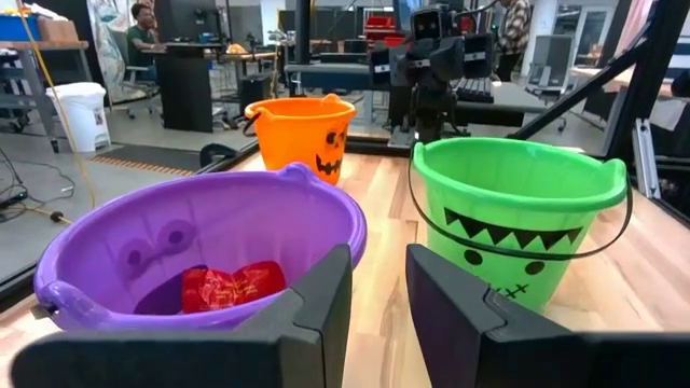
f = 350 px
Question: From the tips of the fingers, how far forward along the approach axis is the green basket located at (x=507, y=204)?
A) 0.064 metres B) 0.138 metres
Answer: B

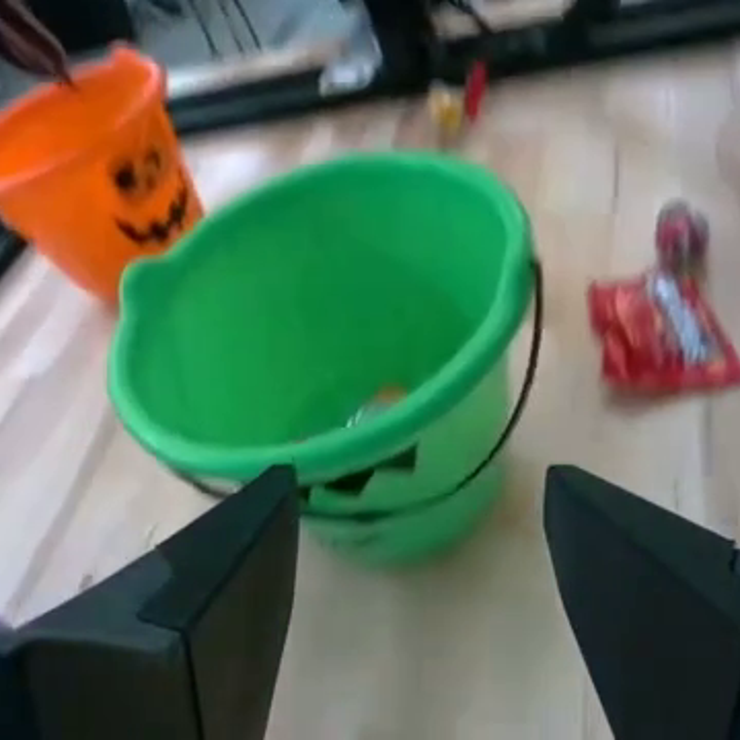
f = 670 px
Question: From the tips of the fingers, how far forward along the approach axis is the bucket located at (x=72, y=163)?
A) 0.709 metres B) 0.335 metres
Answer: B

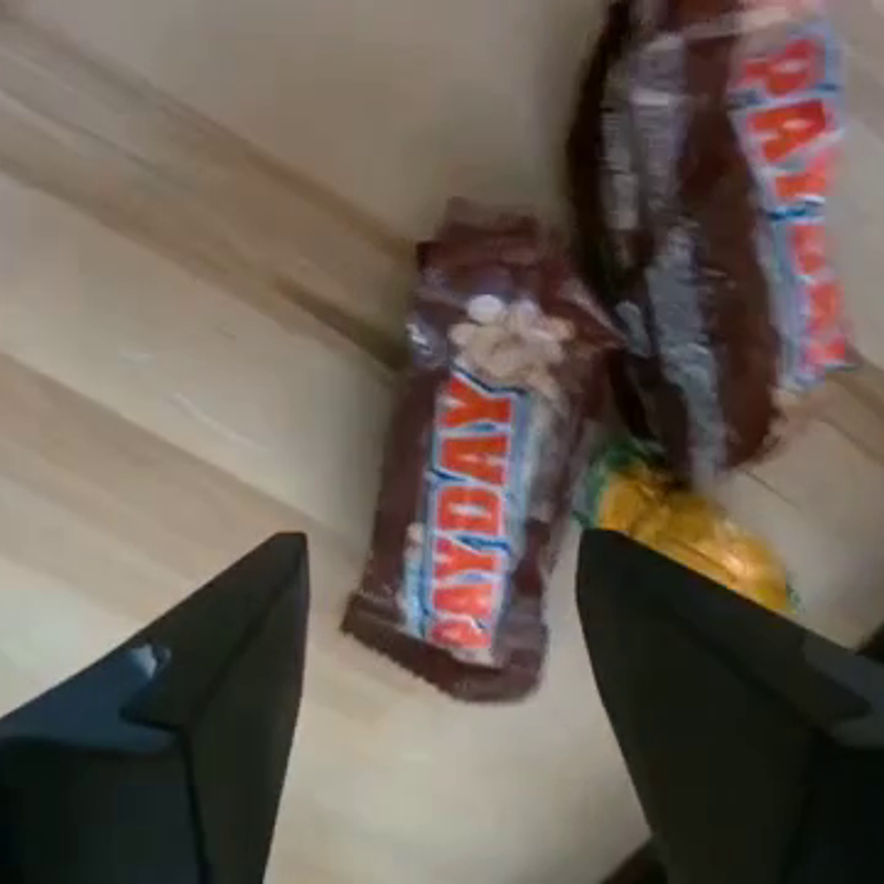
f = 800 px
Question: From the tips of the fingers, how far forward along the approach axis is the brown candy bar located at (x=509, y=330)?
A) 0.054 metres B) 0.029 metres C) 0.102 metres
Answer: B

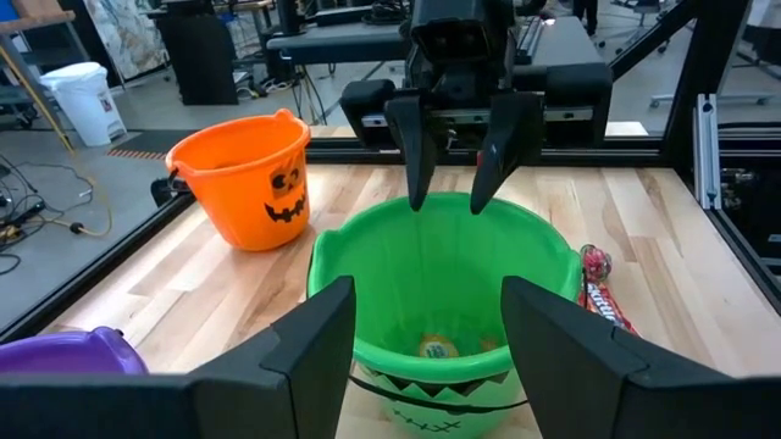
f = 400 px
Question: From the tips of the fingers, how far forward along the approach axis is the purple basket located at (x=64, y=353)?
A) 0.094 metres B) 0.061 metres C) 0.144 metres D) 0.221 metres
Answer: A

